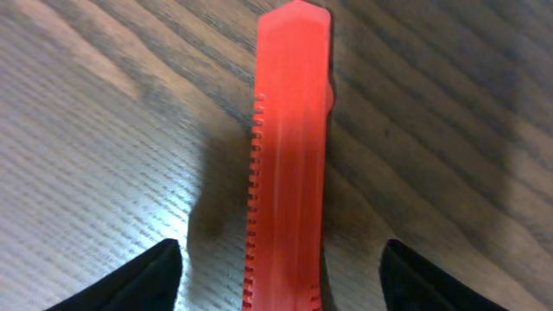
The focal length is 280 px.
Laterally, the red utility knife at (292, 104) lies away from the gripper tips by 0.2 inches right.
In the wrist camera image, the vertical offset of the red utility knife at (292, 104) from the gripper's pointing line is 1.9 inches up.
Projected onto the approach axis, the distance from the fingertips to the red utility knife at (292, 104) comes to 0.6 inches.
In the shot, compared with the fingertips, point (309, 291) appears lower.
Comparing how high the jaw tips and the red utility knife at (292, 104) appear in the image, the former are lower.
